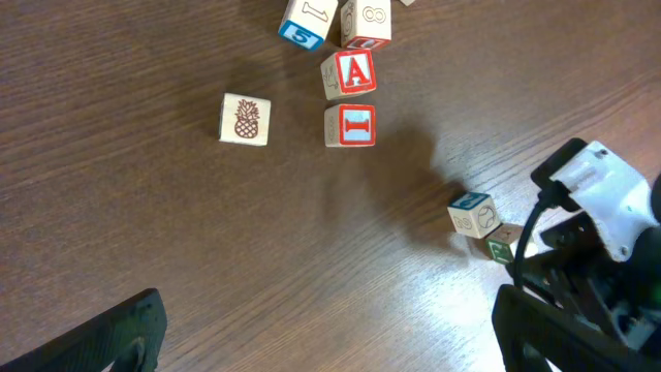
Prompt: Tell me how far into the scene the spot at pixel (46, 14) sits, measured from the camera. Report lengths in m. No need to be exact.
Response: I'd estimate 0.21 m.

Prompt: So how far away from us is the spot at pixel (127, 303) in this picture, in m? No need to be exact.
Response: Close to 0.08 m.

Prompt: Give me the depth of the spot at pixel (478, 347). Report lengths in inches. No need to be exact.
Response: It's roughly 14 in from the lens.

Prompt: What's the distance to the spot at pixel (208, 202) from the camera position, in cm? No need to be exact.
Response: Approximately 25 cm.

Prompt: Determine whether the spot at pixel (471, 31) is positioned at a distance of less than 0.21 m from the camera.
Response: no

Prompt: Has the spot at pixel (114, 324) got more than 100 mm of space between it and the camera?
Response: no

